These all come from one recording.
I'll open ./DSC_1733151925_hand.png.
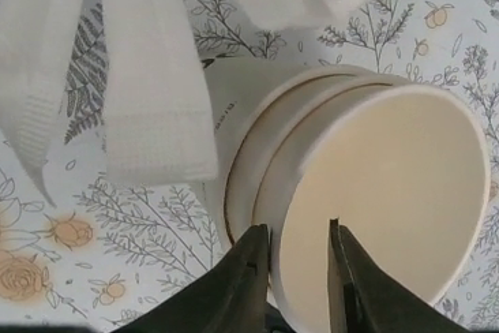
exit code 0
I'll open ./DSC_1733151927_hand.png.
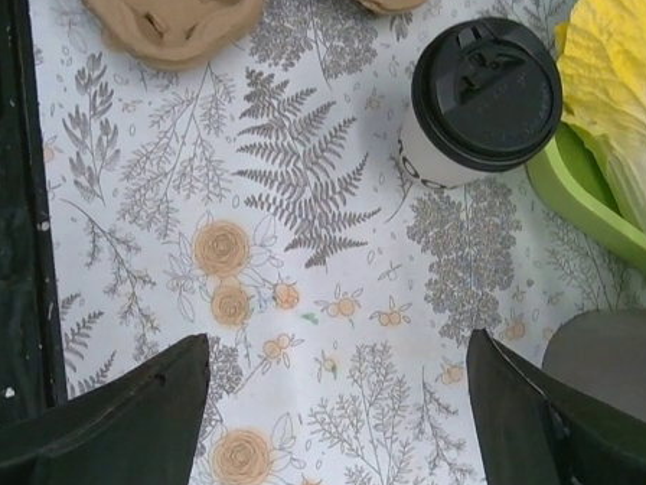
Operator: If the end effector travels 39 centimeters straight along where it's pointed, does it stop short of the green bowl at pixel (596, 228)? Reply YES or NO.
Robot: NO.
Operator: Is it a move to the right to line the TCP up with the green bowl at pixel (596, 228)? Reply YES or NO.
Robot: YES.
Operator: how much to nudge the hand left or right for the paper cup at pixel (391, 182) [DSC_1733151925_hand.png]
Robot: Right by 3.3 centimeters.
